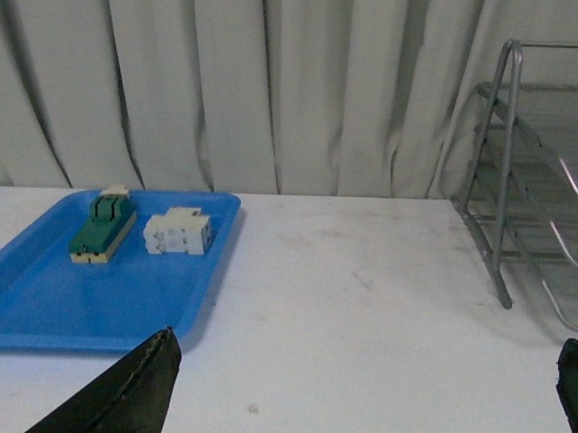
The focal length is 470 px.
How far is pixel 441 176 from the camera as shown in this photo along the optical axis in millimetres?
723

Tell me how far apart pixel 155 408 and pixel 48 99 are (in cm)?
73.0

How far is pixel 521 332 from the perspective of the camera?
0.47m

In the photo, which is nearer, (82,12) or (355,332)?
(355,332)

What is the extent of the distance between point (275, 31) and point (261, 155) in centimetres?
18.0

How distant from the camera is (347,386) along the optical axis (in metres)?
0.42

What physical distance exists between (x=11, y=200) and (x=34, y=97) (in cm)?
16.6

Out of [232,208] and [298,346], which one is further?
[232,208]

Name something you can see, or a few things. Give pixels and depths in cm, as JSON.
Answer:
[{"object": "white rectangular block", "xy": [177, 231], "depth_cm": 60.6}, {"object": "flat blue plastic tray", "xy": [49, 312], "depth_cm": 52.3}, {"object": "green-and-cream switch", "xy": [101, 225], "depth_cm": 62.9}]

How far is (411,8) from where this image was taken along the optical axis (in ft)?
2.00

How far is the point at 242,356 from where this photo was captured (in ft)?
1.50

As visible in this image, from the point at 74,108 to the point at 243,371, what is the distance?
49.3 centimetres

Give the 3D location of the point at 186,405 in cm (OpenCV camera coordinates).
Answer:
(-8.9, 16.4, 40.5)

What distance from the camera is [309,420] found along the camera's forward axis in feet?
1.27

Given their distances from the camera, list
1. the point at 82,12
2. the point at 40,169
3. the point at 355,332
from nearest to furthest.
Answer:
1. the point at 355,332
2. the point at 82,12
3. the point at 40,169

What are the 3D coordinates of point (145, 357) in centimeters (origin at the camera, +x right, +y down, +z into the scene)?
(-2.6, 2.6, 8.7)

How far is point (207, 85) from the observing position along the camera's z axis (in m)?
0.67

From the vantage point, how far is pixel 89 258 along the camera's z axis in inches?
23.66
